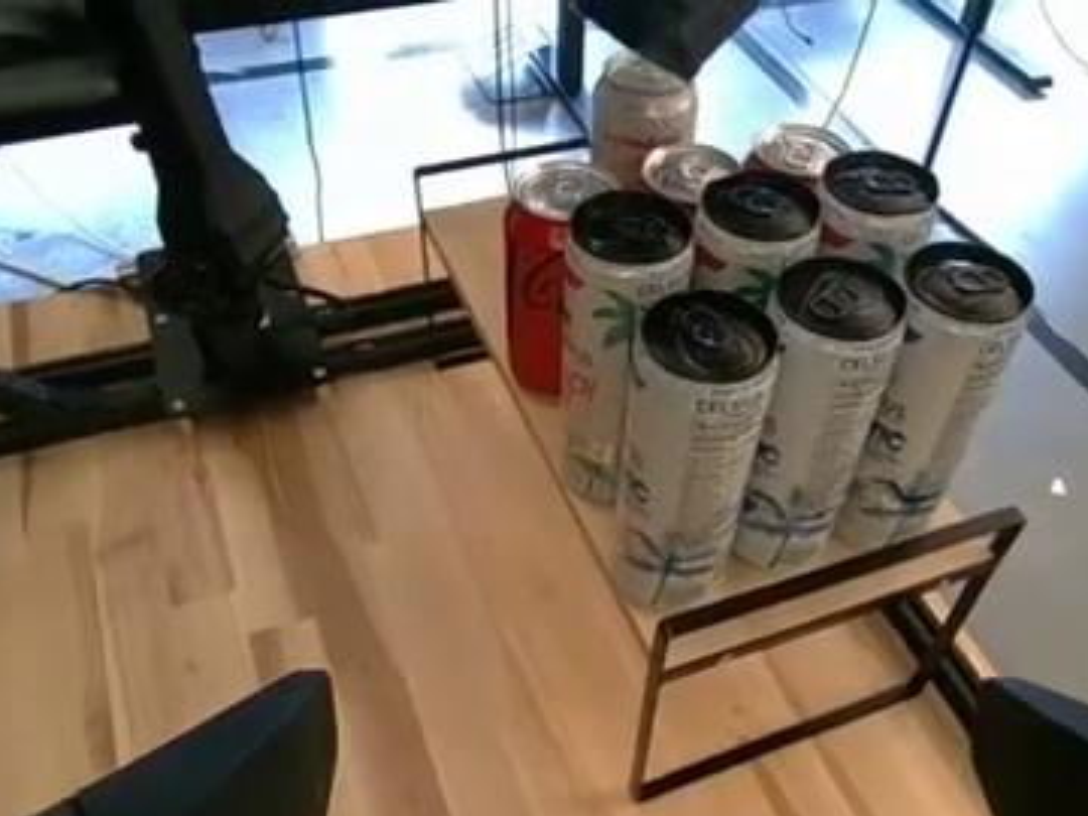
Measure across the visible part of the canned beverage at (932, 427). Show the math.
True span ≈ 14.2 cm
Edges: (904, 533), (980, 247)
Span in pixels = sqrt((980 - 904)^2 + (533 - 247)^2) = 296 px
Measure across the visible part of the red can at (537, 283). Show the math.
True span ≈ 12.3 cm
Edges: (513, 373), (571, 164)
Span in pixels = sqrt((571 - 513)^2 + (373 - 164)^2) = 217 px
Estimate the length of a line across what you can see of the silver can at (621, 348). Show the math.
True span ≈ 15.5 cm
Edges: (610, 500), (633, 193)
Span in pixels = sqrt((633 - 610)^2 + (500 - 193)^2) = 308 px
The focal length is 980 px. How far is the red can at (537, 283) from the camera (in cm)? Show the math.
Distance from the camera = focal length * true span / span in pixels = 980 * 12.3 / 217 = 55.5 cm
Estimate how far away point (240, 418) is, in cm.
76.4
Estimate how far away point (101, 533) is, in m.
0.687
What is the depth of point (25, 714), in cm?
59.6
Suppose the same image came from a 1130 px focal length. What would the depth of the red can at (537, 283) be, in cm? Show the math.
Distance from the camera = focal length * true span / span in pixels = 1130 * 12.3 / 217 = 64.1 cm
